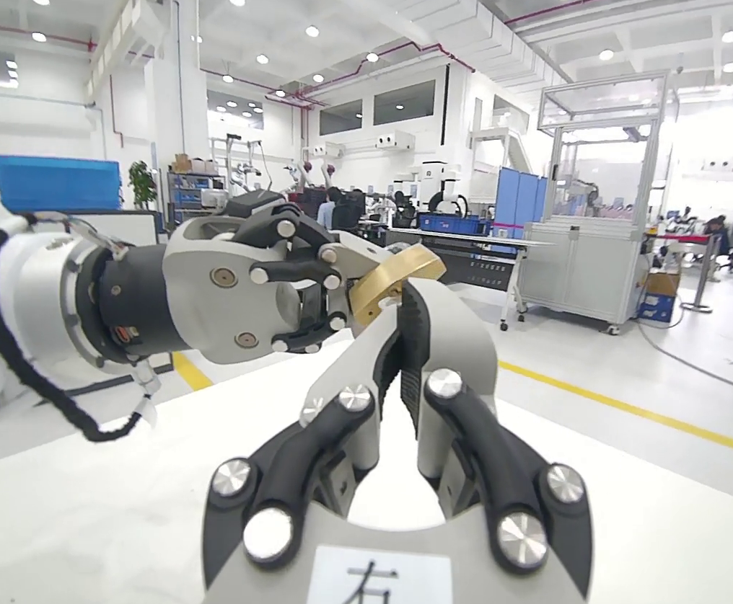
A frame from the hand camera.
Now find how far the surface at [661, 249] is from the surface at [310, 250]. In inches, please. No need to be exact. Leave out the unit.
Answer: 177
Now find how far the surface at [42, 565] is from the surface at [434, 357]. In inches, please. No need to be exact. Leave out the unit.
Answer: 16
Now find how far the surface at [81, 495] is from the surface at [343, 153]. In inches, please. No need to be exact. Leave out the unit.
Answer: 305
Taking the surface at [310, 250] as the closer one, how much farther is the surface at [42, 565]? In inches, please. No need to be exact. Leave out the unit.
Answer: 3
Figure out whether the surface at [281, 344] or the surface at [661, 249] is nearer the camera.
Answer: surface at [281, 344]
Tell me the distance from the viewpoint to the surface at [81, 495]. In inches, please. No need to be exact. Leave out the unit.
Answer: 14
